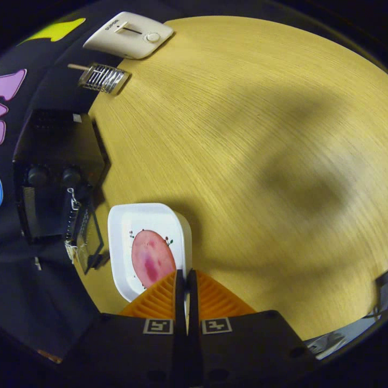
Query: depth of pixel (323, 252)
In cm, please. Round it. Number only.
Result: 12
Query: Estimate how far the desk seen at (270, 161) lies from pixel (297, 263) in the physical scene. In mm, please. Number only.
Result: 116
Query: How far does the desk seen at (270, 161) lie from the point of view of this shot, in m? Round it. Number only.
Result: 0.15
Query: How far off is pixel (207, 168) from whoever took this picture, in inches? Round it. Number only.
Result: 8
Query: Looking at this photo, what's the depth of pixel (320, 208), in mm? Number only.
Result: 124
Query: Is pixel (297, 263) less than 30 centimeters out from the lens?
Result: yes
